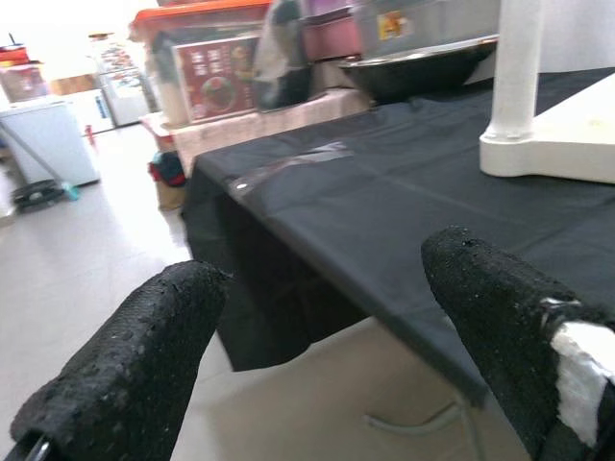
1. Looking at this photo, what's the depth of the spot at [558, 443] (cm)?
6.3 cm.
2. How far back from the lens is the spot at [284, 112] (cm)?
107.9 cm.
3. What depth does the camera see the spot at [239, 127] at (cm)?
103.7 cm.
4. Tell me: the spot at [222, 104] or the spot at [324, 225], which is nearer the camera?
The spot at [324, 225].
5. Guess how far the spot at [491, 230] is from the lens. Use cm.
30.0 cm.
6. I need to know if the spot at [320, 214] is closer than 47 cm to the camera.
Yes.
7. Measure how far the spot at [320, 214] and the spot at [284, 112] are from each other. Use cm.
77.1 cm.
